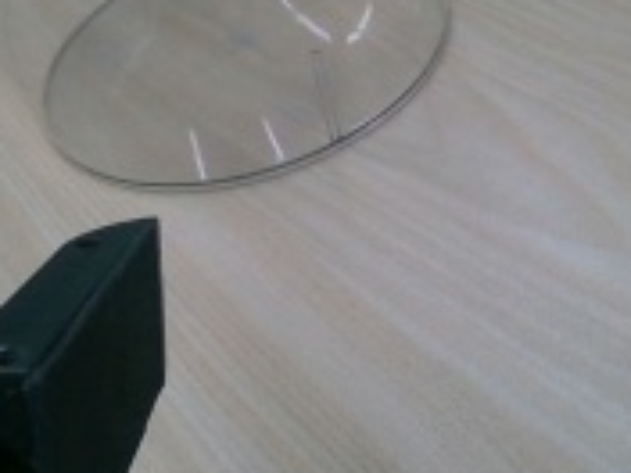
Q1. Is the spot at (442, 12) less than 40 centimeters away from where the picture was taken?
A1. Yes.

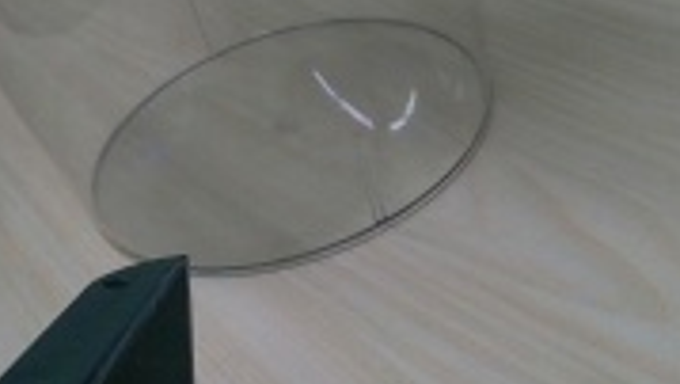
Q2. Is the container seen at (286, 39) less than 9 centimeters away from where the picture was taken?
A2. No.

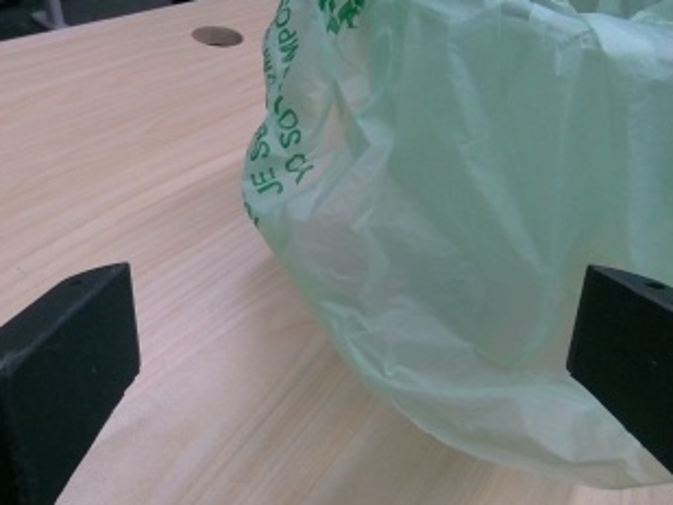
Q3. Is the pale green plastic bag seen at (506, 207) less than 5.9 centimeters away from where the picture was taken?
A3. No.

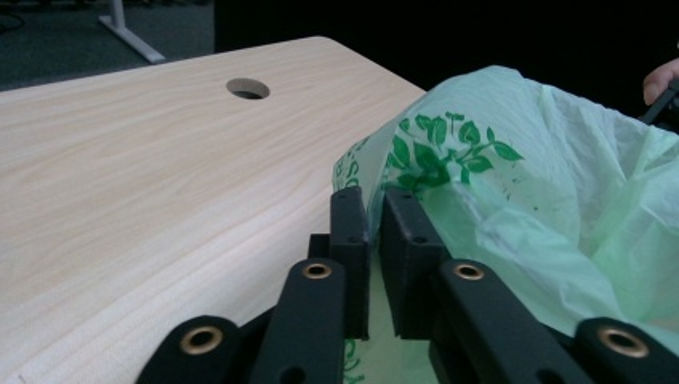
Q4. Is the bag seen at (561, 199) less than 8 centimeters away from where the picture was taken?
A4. No.

